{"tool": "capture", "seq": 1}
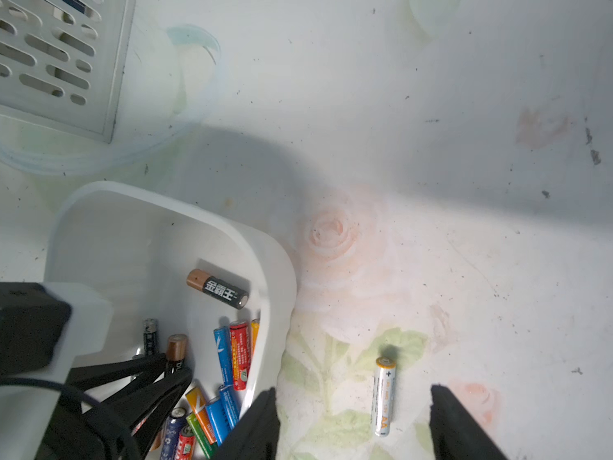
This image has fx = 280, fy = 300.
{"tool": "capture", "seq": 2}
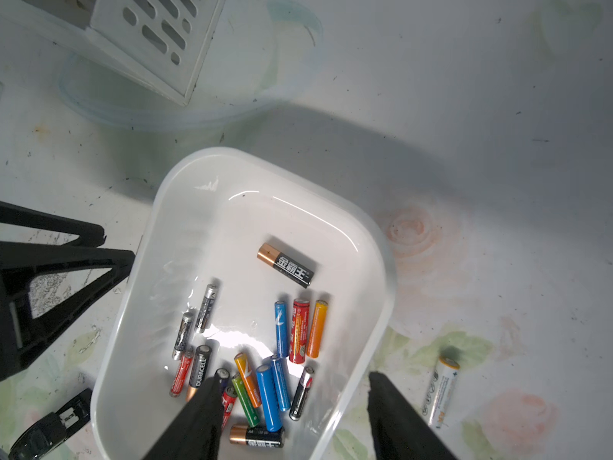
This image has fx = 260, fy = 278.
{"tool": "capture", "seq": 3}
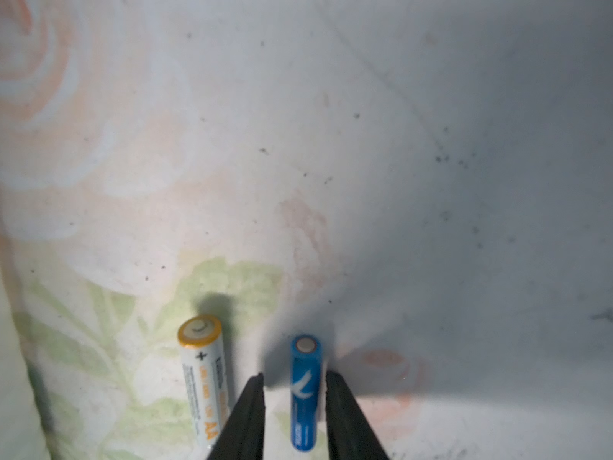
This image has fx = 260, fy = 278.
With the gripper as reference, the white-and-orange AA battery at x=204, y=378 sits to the left.
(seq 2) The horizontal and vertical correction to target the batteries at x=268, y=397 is 1.7 centimeters left and 12.8 centimeters down.
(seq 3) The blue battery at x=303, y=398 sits 1.0 centimeters from the gripper's fingertips.
